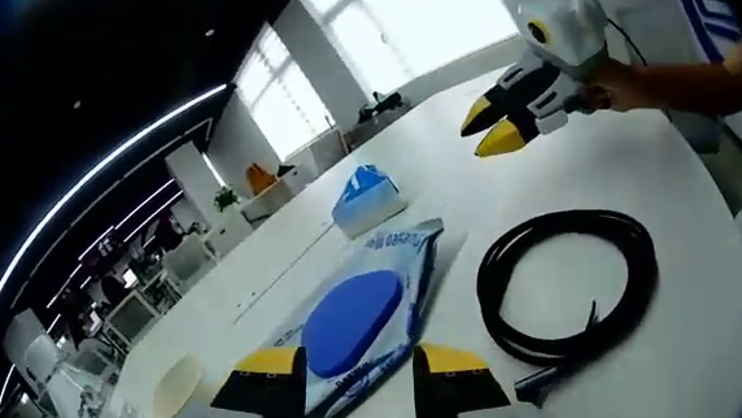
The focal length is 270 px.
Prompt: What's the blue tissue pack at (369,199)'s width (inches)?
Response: Around 4 in

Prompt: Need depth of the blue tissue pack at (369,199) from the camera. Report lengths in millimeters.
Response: Around 397 mm

